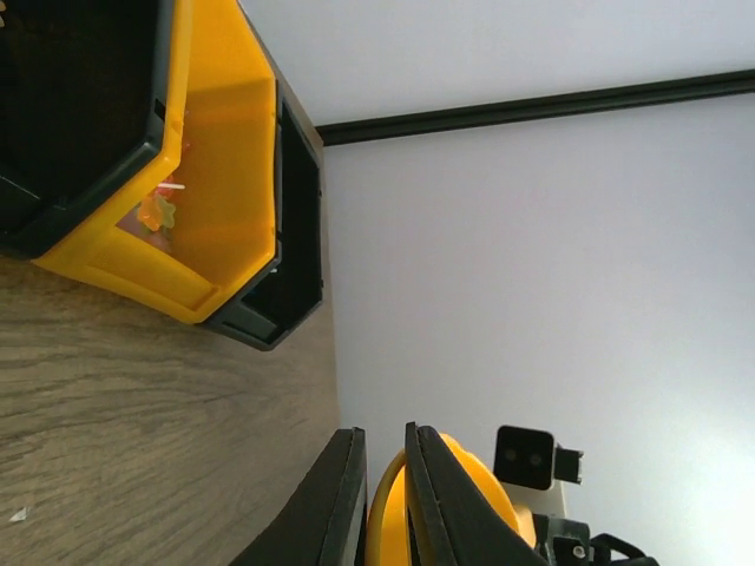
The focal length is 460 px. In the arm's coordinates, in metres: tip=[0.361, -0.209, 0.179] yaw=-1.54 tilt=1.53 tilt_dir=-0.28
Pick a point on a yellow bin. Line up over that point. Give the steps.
Yellow bin: at (221, 77)
Spot straight below the gripper: left of the picture
Gap right in the picture ≈ 0.002 m
Gap up in the picture ≈ 0.284 m
Picture right, in the arm's axes = (cos(yaw), sin(yaw)) = (cos(-1.54), sin(-1.54)) = (0.031, -1.000)
Picture up, in the arm's axes = (-sin(yaw), cos(yaw)) = (1.000, 0.031)
Move = gap right × picture right + gap up × picture up = 0.002 × (0.031, -1.000) + 0.284 × (1.000, 0.031) = (0.284, 0.007) m
Goal = tip + move = (0.361, -0.209) + (0.284, 0.007) = (0.645, -0.202) m
Length of the move = √(0.284² + 0.007²) = 0.284 m
Lined up before moving (within 0.02 m)? 0.284 ≥ 0.02, so no
